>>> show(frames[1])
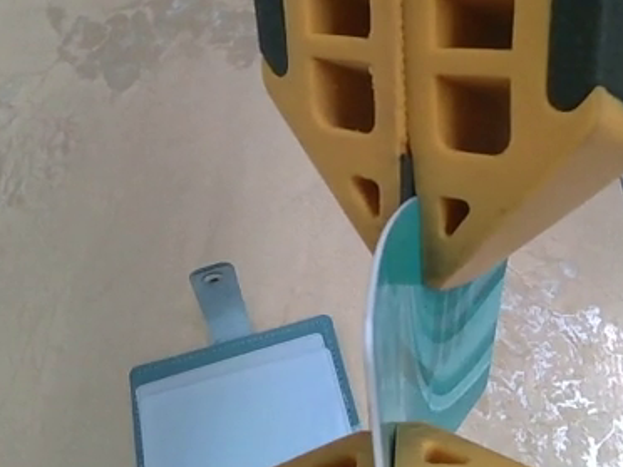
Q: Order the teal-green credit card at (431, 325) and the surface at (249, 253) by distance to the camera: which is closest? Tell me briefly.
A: Closer: the teal-green credit card at (431, 325)
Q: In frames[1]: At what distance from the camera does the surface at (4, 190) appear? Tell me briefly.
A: The camera is 417 mm from the surface at (4, 190).
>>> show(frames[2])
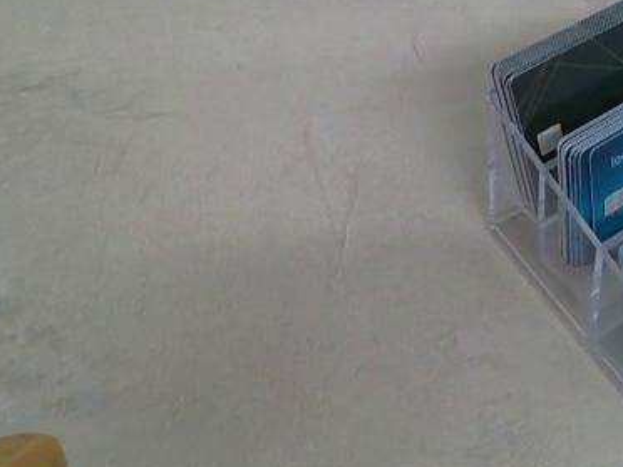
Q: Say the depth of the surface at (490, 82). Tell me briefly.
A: 310 mm.
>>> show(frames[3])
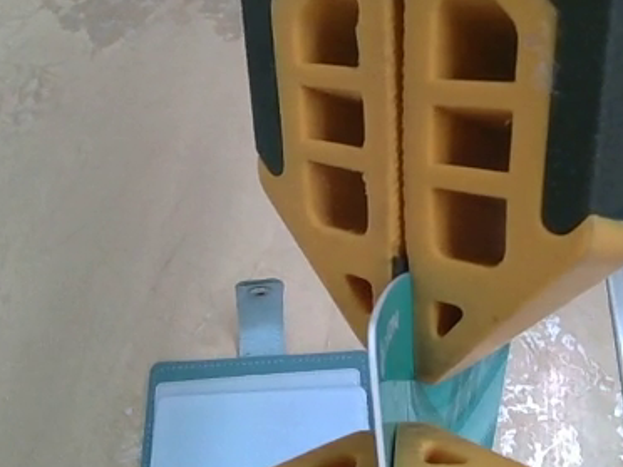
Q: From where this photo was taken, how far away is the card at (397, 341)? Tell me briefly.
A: It's roughly 89 mm from the lens.
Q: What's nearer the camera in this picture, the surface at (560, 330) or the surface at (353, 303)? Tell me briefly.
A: The surface at (353, 303) is nearer the lens.
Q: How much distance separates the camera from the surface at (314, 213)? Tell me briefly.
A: 100 mm, roughly.
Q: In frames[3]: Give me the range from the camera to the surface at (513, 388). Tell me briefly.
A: The camera is 315 mm from the surface at (513, 388).
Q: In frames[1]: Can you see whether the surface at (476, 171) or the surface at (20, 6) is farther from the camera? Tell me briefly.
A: The surface at (20, 6) lies farther out.
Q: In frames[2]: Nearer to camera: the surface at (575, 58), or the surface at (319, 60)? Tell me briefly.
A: The surface at (575, 58) is closer to the camera.
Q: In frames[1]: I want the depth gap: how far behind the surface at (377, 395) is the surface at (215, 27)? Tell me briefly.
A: 407 mm behind.
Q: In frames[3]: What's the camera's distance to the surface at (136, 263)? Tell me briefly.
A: Roughly 353 mm from the viewpoint.
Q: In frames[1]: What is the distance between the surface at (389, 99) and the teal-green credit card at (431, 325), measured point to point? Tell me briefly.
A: roughly 38 mm
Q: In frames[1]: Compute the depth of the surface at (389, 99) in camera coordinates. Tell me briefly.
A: Depth: 87 mm.
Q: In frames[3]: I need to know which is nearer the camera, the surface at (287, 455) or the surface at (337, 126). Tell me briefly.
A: The surface at (337, 126) sits closer.
